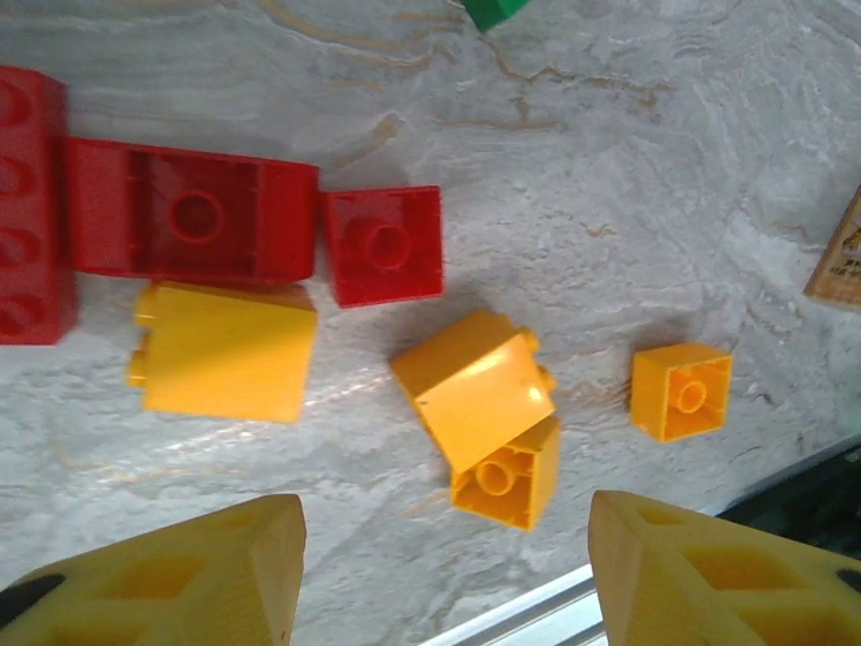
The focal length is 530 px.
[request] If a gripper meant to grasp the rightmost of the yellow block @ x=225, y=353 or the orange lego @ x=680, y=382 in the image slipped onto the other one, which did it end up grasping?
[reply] the yellow block
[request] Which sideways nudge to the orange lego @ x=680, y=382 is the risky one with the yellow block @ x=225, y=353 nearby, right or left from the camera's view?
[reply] left
